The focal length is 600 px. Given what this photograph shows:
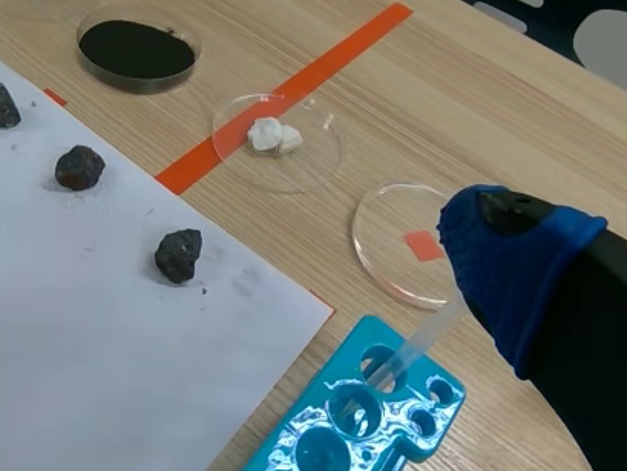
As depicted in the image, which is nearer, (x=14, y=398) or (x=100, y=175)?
(x=14, y=398)

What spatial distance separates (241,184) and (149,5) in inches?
7.61

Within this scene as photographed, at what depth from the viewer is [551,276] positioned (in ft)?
0.300

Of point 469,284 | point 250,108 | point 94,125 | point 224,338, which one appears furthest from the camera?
point 250,108

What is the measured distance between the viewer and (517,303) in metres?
0.099

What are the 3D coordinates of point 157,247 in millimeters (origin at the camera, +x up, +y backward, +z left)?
(-7, -333, 88)

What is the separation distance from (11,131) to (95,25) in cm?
12.2

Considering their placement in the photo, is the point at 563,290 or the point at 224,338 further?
the point at 224,338

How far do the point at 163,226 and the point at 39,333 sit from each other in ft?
0.297

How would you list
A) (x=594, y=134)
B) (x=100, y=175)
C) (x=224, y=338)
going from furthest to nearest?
(x=594, y=134)
(x=100, y=175)
(x=224, y=338)

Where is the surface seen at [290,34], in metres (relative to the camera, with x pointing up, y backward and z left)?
(0.165, -0.484, 0.019)

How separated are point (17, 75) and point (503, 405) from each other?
0.360 metres

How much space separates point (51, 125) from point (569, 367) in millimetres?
349

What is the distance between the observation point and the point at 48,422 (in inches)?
10.44

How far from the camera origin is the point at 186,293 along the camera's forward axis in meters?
0.321

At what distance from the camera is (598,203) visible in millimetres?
458

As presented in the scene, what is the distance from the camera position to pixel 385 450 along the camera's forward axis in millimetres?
232

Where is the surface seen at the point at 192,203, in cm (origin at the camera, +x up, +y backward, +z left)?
(2.0, -35.8, 7.3)

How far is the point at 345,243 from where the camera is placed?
0.372m

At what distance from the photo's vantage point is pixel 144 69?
1.334 feet

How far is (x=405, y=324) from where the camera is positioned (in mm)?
350

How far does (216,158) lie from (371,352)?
0.612ft

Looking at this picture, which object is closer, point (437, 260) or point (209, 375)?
point (209, 375)
